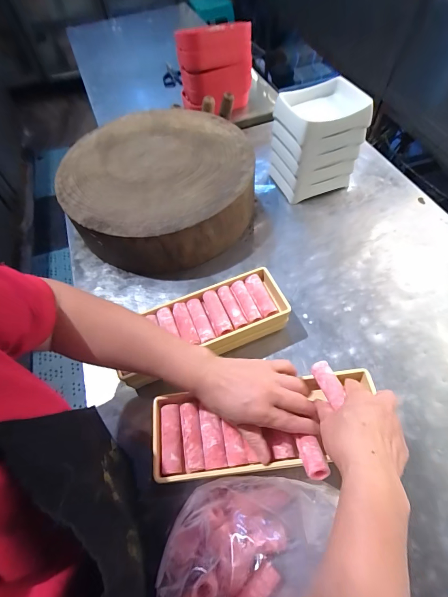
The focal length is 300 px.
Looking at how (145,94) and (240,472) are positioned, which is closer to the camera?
(240,472)

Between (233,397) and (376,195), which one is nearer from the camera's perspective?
(233,397)

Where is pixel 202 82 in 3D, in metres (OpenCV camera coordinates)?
(-0.058, -0.593, 0.833)

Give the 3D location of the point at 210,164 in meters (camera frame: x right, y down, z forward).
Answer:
(-0.028, -0.272, 0.616)

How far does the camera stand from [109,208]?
568 mm

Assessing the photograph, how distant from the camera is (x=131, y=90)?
111.1 centimetres

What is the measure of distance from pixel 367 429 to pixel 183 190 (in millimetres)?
497

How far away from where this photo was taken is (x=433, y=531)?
37.6 centimetres

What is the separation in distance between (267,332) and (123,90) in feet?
3.599

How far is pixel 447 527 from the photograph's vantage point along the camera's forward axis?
0.378 m

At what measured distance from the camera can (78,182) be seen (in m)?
0.604

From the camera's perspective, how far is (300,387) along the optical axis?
1.166 ft

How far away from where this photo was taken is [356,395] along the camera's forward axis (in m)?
0.317

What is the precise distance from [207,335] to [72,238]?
1.377ft

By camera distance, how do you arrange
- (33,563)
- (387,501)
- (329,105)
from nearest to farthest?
1. (33,563)
2. (387,501)
3. (329,105)

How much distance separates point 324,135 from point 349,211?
178mm

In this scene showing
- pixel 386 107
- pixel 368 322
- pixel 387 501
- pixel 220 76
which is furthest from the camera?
pixel 386 107

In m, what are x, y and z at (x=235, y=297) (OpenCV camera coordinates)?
(0.019, -0.001, 0.505)

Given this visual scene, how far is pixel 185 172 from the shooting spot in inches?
24.12

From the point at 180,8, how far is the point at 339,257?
1.556m

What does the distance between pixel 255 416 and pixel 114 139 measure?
0.672 meters

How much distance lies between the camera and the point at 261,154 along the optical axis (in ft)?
2.728
